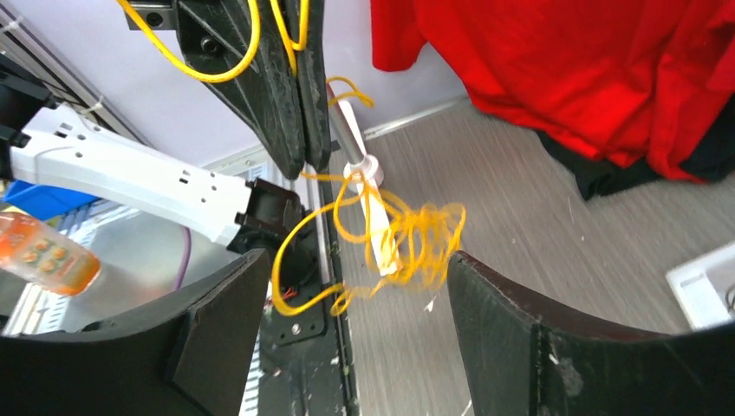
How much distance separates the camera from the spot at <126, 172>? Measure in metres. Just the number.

0.344

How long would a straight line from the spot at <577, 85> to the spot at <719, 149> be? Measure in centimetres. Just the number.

15.4

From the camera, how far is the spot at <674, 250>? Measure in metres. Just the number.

0.383

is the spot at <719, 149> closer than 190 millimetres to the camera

no

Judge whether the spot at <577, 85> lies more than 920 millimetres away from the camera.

no

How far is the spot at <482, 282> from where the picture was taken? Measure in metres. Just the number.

0.108

